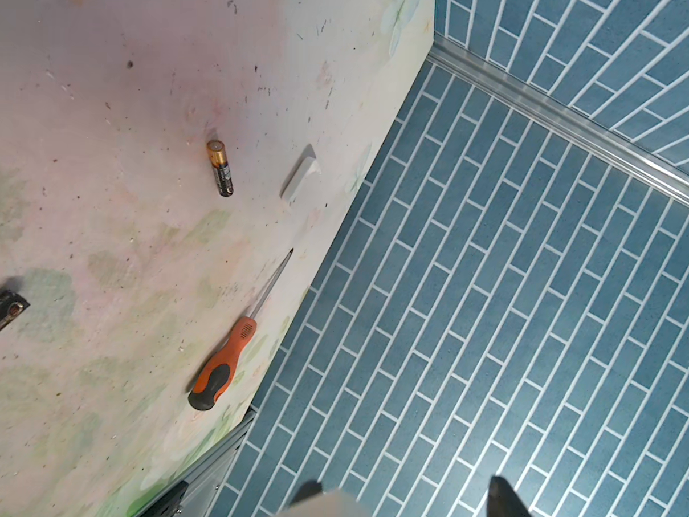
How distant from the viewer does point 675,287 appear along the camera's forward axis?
60.2 cm

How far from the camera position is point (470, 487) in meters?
0.68

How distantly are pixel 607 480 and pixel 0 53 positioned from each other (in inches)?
34.60

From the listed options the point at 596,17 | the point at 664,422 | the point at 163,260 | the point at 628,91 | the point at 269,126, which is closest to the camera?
the point at 163,260

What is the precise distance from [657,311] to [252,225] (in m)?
0.70

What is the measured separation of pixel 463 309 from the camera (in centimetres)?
68.8

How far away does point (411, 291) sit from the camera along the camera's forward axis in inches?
28.02

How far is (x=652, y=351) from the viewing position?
23.92 inches

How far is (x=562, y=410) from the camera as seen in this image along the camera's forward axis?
64.1 cm

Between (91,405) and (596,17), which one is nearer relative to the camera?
(91,405)

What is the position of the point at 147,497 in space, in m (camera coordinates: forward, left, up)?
(0.477, 0.223, -0.260)

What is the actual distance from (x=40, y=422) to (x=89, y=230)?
123 millimetres

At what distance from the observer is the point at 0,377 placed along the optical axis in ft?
0.72

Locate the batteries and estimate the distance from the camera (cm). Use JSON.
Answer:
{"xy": [219, 168], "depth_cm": 28.0}

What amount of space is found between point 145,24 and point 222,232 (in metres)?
0.17

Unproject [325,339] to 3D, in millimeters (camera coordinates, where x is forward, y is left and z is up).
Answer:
(746, 30, -148)

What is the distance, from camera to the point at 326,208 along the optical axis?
0.56m

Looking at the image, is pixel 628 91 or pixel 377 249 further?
pixel 377 249
